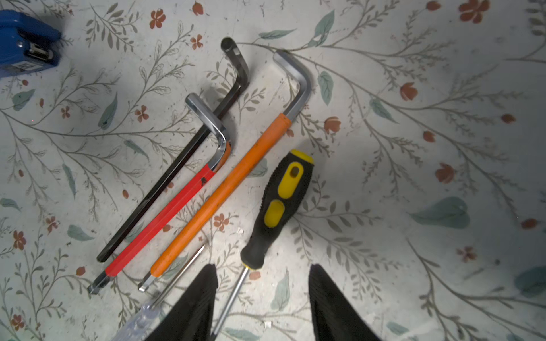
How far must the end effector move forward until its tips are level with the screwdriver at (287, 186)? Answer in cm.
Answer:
approximately 4.1cm
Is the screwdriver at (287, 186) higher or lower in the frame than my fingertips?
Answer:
higher
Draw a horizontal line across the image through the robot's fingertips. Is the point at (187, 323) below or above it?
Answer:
below
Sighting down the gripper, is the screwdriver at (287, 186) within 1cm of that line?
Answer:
no
